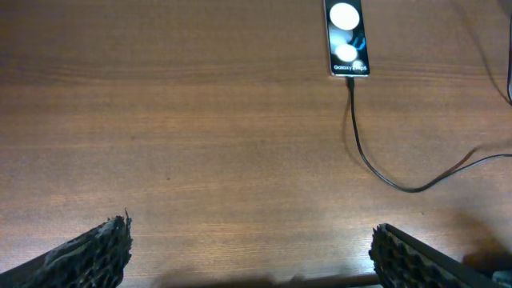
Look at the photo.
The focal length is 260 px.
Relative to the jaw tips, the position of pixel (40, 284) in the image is lower.
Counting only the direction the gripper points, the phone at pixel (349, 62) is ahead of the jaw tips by 0.400 metres.
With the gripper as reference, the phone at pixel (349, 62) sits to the right.
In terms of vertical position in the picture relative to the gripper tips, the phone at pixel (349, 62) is further up.
